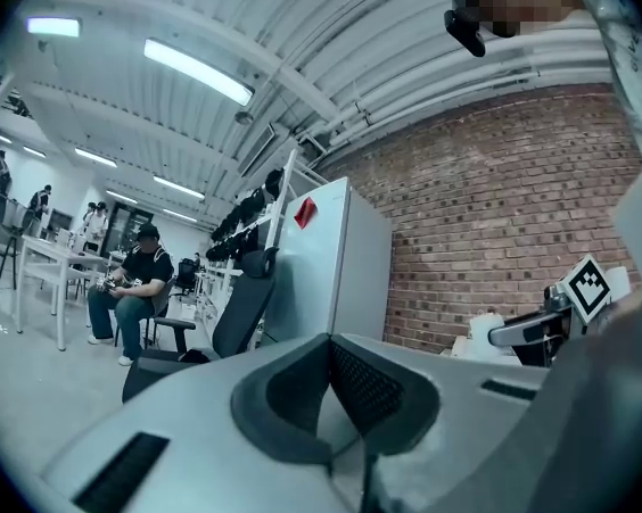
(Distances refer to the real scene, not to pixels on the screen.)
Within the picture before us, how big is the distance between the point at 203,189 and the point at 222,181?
847mm

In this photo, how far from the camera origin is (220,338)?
0.788m

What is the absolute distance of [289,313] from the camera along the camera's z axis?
2.638 feet

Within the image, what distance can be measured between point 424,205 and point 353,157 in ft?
3.444

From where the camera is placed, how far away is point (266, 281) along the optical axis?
2.418ft

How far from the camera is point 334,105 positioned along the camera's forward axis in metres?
1.458

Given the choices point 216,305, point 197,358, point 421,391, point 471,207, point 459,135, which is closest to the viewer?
point 421,391

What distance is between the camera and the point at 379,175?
54.02 inches

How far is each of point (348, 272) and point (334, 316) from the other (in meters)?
0.201

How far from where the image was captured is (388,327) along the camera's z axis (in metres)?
1.022

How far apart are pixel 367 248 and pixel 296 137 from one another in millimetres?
1775

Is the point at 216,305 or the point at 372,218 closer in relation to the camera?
the point at 372,218

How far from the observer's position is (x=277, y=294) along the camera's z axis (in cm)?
92.8

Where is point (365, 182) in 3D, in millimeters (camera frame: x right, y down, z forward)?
(413, -684, 1476)

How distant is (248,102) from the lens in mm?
1199

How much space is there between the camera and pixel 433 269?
91.2cm

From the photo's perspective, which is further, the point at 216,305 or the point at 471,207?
the point at 216,305

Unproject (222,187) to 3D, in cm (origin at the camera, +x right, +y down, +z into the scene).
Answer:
(-222.3, -155.3, 341.8)

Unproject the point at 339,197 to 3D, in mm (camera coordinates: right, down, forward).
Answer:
(86, -272, 759)

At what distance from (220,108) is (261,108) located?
567 millimetres

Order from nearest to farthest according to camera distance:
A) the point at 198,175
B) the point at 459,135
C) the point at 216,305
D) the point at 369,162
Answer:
the point at 459,135 → the point at 369,162 → the point at 216,305 → the point at 198,175

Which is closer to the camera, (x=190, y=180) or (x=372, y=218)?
(x=372, y=218)

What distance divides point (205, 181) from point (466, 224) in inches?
173.75
